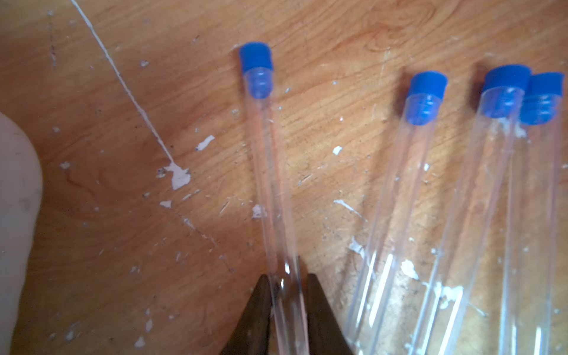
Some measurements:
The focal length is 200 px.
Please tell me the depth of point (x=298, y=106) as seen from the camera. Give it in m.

Around 0.104 metres.

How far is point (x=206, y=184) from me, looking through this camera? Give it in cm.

Point (x=206, y=184) sits about 9.9 centimetres away.

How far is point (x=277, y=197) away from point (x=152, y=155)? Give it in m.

The distance is about 0.066 metres.

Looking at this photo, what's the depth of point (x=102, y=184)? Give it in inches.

I'd say 3.9 inches.

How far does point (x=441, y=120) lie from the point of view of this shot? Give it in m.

About 0.105 metres from the camera.

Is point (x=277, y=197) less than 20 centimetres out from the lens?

yes

